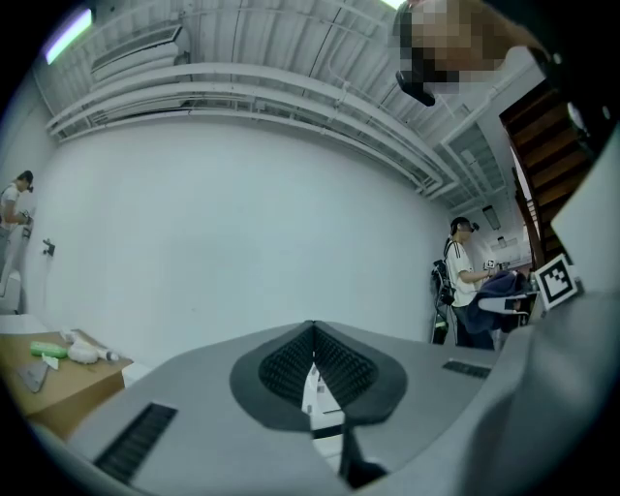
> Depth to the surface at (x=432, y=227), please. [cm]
The surface at (x=432, y=227) sits about 148.5 cm away.
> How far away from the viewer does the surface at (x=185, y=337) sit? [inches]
Looks like 20.4 in.
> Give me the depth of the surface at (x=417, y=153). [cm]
112.4 cm.
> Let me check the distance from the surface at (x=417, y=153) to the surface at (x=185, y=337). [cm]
Close to 226.7 cm.
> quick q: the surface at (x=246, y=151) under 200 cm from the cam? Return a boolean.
true
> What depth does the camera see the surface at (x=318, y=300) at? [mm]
Around 790 mm.
